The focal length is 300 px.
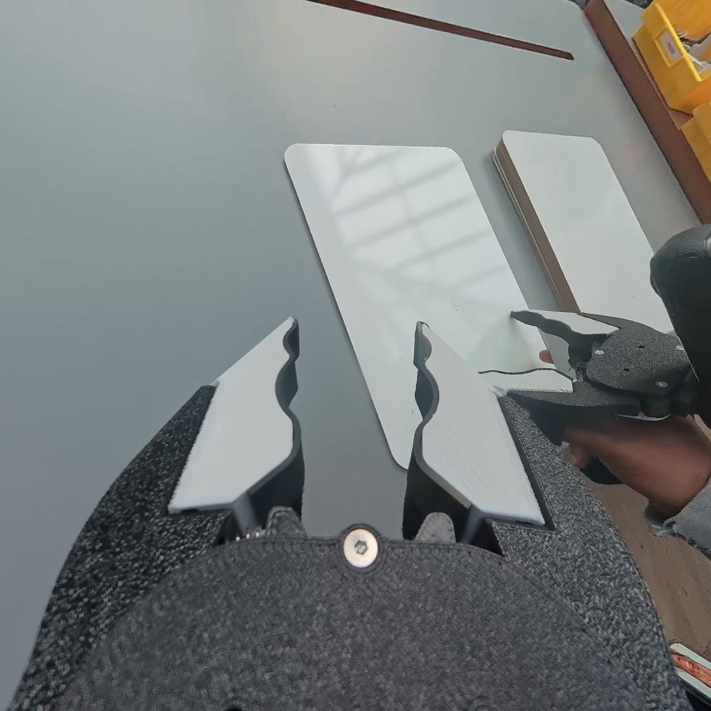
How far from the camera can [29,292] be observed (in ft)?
0.614

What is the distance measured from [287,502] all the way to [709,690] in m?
0.444

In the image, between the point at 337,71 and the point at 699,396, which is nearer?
the point at 699,396

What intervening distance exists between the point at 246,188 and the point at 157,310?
0.431 feet

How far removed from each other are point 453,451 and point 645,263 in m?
0.562

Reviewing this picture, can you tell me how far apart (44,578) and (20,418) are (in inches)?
3.46

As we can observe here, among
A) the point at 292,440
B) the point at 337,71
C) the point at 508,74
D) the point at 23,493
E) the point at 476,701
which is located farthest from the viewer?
the point at 508,74

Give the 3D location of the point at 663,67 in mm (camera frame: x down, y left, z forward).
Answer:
(-574, -614, 594)

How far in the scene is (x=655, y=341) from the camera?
0.214m

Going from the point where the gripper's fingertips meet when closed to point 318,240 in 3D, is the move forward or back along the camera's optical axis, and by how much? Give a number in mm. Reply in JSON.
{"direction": "forward", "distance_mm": 120}

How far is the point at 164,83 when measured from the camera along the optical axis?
0.839ft

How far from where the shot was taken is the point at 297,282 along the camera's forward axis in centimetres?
25.5

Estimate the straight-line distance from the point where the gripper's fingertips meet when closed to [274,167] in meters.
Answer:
0.215

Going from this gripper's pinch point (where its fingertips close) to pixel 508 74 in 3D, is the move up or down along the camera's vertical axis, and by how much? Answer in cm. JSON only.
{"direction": "up", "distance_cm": 42.8}

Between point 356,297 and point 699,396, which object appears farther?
point 356,297

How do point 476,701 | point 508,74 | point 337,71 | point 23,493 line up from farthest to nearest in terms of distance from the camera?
1. point 508,74
2. point 337,71
3. point 23,493
4. point 476,701

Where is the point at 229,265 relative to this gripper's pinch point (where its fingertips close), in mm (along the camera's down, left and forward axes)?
(-57, 100, 85)

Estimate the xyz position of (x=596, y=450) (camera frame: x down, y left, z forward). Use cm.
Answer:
(6.8, -17.2, 21.3)

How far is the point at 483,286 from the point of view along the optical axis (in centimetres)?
33.5

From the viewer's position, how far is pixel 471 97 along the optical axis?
16.51 inches

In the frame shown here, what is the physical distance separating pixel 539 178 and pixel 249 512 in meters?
0.497

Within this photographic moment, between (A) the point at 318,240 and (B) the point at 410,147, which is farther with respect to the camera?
(B) the point at 410,147

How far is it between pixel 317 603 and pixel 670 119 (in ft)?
3.245

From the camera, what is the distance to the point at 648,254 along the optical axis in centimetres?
44.5

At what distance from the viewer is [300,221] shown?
0.271 meters

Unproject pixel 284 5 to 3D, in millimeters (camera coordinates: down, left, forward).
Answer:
(-389, 79, 331)

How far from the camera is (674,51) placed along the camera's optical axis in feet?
1.881
